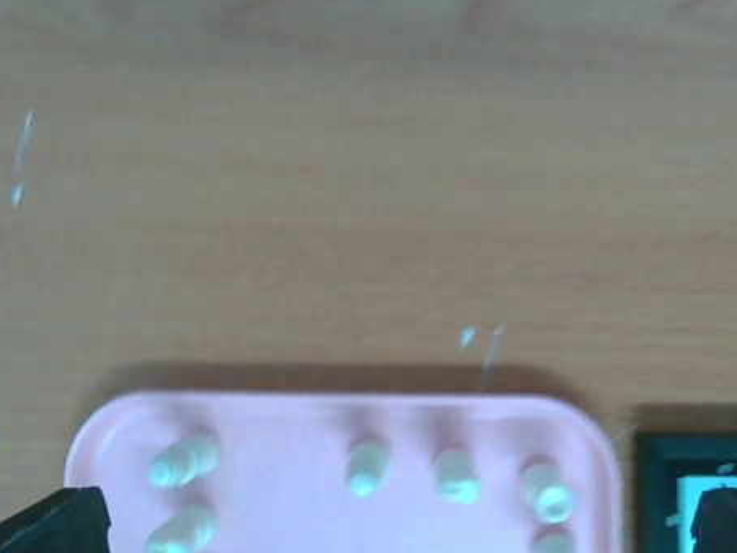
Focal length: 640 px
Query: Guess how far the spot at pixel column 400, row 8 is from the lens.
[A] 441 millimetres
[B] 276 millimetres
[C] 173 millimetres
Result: B
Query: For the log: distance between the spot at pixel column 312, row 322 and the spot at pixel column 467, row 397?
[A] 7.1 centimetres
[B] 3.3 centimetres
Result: A
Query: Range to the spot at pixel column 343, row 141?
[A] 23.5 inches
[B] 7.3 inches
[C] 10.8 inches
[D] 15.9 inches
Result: C
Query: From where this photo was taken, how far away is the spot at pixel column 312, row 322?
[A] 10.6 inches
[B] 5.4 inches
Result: A
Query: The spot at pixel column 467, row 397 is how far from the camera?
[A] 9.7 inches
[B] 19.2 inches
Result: A
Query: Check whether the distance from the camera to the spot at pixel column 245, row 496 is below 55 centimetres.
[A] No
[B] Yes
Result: B
